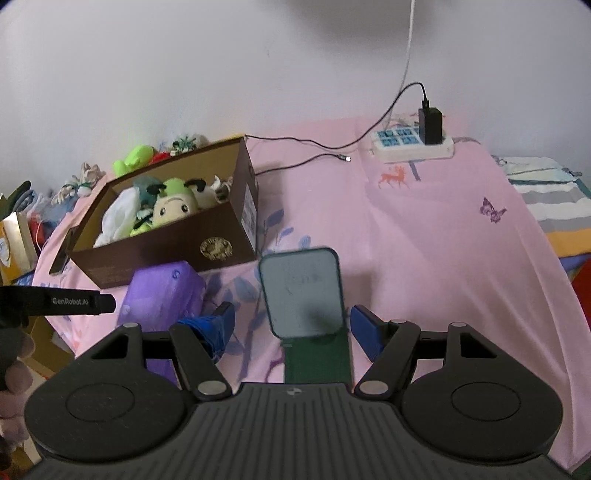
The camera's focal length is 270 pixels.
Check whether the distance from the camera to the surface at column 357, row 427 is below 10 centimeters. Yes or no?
yes
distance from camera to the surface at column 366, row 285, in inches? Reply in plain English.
The distance from the camera to the surface at column 366, row 285 is 13.1 inches.
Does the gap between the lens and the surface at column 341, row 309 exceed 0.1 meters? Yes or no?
yes
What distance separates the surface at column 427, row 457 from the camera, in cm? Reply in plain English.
From the viewpoint of this photo, the surface at column 427, row 457 is 3.3 centimeters away.
